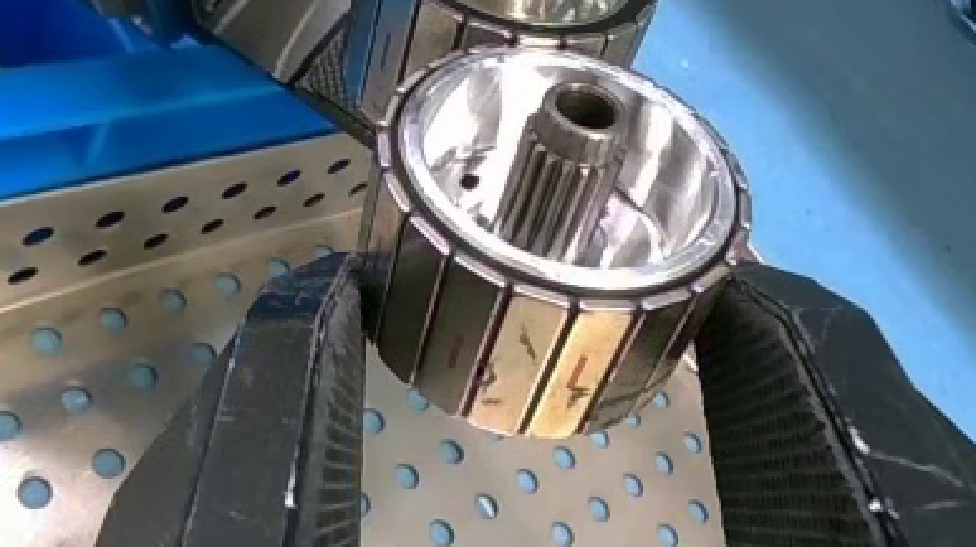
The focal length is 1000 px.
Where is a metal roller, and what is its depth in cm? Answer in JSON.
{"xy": [558, 213], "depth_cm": 8.5}
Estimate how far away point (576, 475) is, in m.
0.247
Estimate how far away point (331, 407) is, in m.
0.075
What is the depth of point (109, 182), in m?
0.186
